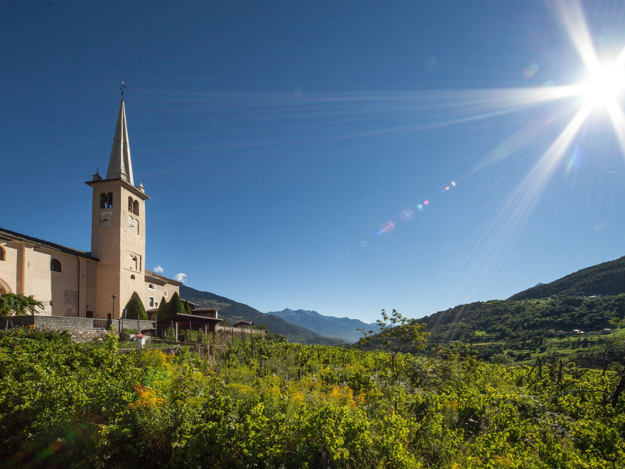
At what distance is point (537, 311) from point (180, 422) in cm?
7635

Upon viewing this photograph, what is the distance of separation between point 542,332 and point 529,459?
212 feet

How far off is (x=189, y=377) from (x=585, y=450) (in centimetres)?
524

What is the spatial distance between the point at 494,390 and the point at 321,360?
248 inches

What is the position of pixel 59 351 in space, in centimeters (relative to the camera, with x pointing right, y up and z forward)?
(-587, -272, 739)

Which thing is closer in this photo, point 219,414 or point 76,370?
point 219,414

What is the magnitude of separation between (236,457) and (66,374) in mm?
3656

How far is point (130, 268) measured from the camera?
94.9 feet

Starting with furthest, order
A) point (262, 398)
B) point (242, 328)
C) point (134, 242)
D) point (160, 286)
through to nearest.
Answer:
point (160, 286), point (134, 242), point (242, 328), point (262, 398)

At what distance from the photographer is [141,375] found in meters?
5.17

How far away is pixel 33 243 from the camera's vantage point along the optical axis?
2224 cm

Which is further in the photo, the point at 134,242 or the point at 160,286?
the point at 160,286

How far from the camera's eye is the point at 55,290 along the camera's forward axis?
23.9 metres

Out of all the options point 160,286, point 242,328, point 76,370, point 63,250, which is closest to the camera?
point 76,370

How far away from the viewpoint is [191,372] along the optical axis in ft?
16.6

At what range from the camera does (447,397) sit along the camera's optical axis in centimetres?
611

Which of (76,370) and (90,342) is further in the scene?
(90,342)

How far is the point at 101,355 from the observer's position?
6102mm

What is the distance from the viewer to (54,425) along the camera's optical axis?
13.4ft

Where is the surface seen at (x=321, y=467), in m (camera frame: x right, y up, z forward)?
(0.10, -2.57, 3.53)

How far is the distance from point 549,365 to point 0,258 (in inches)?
1140

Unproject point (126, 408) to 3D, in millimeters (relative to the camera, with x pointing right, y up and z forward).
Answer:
(-2336, -2190, 4006)

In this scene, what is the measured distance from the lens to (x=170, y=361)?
710 centimetres
